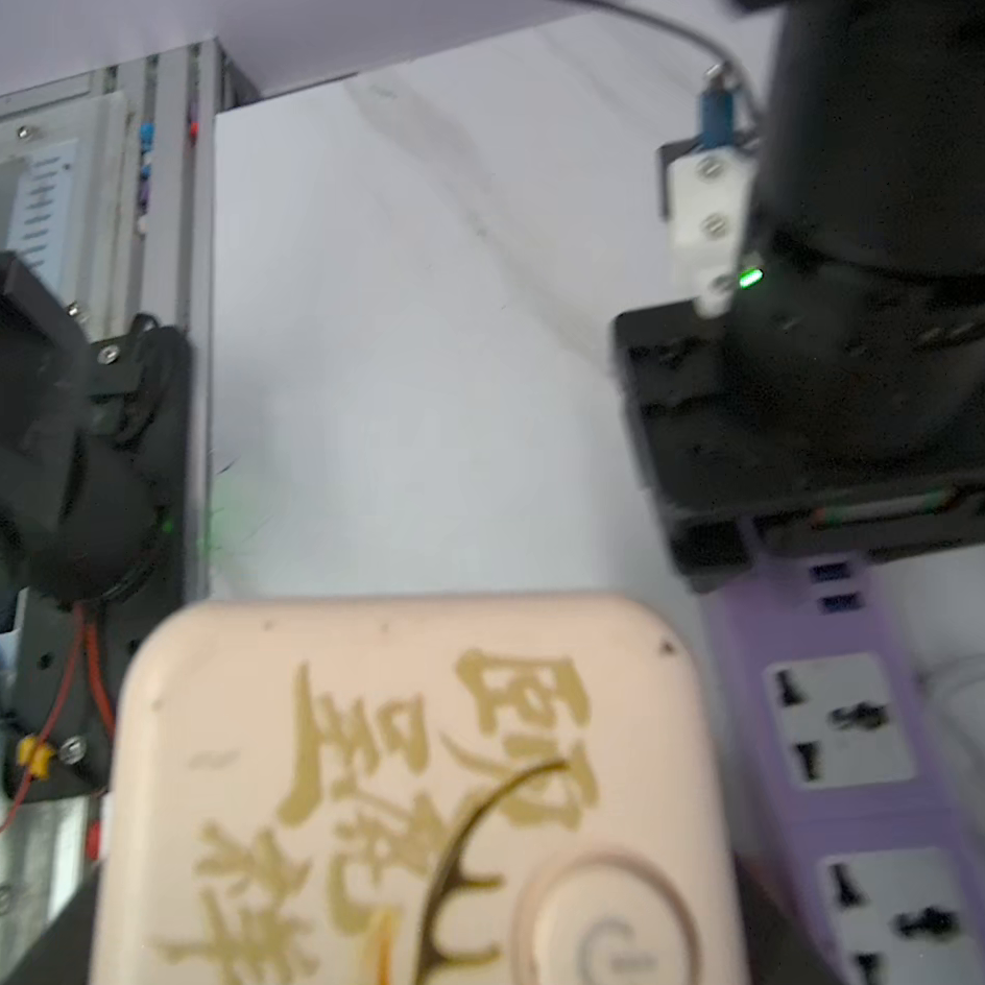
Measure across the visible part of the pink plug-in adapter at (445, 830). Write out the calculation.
Actual size ≈ 5.3 cm
Edges: (110, 830), (723, 830)
Apparent size = 723 - 110 = 613 px
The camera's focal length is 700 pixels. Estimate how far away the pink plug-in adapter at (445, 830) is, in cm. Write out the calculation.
Distance from the camera = focal length · actual size / apparent size = 700 · 5.3 / 613 = 6.1 cm
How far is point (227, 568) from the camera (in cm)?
30.8
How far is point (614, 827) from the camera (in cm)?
5.9
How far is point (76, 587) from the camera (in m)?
0.284
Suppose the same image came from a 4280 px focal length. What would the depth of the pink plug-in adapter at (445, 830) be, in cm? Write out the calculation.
Distance from the camera = focal length · actual size / apparent size = 4280 · 5.3 / 613 = 37.0 cm
